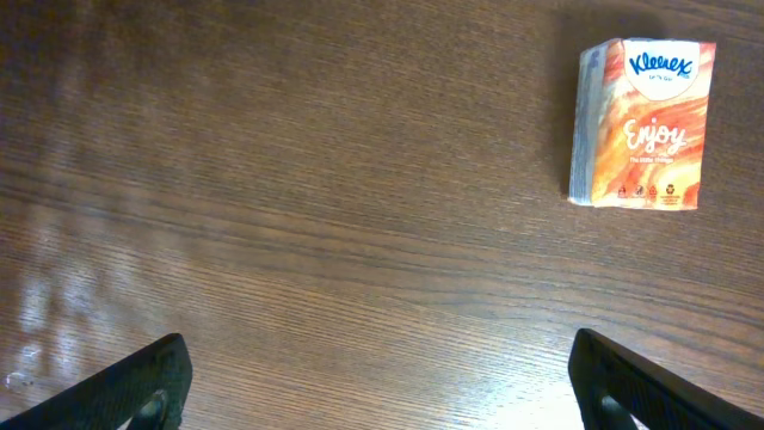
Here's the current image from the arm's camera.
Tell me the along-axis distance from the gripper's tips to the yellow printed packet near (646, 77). ~0.107 meters
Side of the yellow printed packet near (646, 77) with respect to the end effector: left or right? right
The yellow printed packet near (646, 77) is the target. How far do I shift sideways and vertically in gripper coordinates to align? 0.116 meters to the right, then 0.053 meters up
